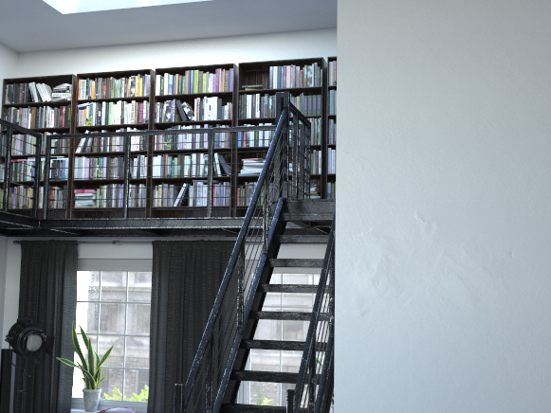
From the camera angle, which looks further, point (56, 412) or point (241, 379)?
point (56, 412)

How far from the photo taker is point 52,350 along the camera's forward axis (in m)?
8.04

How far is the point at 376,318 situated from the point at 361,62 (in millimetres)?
1075

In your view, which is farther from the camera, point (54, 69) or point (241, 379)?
point (54, 69)

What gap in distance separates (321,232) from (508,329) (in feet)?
15.2

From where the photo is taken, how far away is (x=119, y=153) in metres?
8.68

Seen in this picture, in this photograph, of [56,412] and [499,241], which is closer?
[499,241]

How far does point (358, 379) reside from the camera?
11.3 ft

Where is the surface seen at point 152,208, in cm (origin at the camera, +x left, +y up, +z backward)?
(125, -2, -846)

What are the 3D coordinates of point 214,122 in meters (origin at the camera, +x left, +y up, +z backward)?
(0.61, 0.85, -8.45)

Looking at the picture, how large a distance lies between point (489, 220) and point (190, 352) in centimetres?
540

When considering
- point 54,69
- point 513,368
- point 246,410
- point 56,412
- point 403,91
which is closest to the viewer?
point 513,368

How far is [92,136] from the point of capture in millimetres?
7969

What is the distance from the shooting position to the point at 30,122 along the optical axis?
8.92 m

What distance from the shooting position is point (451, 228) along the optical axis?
11.2 ft

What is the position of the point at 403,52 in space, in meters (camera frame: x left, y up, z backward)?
(-0.53, 0.64, -3.55)

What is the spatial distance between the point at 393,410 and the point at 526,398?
507 mm

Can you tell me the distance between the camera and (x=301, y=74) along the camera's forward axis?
8.22 metres

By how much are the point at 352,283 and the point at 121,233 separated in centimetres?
558

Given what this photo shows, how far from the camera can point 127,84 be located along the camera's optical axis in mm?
8694

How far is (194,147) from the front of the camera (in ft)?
27.6

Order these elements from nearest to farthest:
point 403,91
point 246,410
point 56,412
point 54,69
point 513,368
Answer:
1. point 513,368
2. point 403,91
3. point 246,410
4. point 56,412
5. point 54,69

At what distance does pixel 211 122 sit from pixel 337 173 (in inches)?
198
